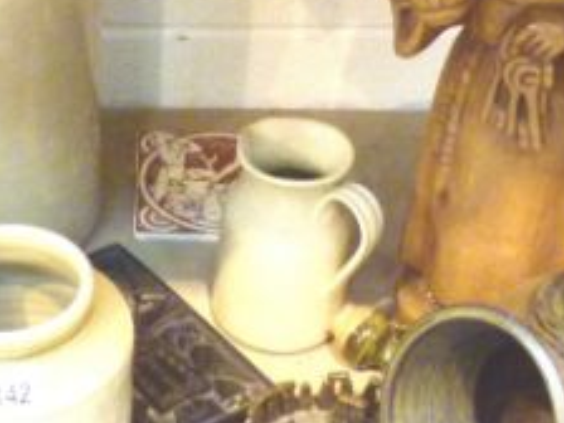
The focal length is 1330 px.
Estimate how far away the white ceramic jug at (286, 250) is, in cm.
82.1
